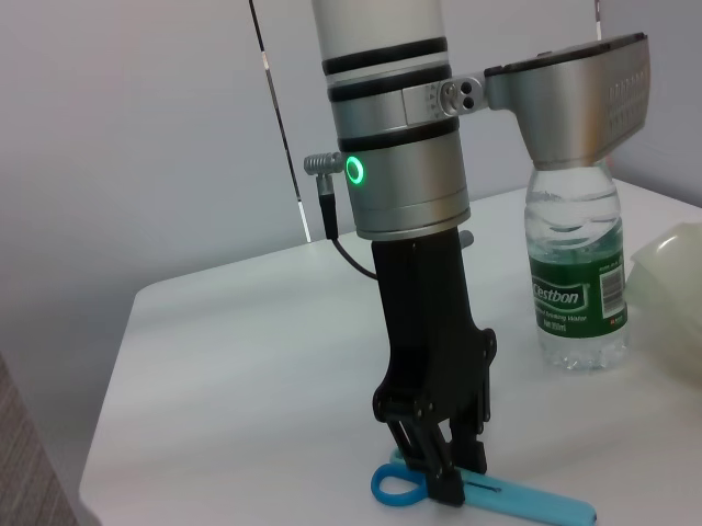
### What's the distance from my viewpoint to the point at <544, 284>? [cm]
43.9 cm

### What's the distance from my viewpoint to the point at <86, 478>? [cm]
46.0 cm

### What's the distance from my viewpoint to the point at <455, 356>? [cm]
33.0 cm

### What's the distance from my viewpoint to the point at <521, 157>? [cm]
86.3 cm

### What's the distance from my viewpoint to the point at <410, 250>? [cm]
30.8 cm

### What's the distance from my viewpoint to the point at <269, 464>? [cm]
43.1 cm

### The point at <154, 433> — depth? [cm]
49.5 cm

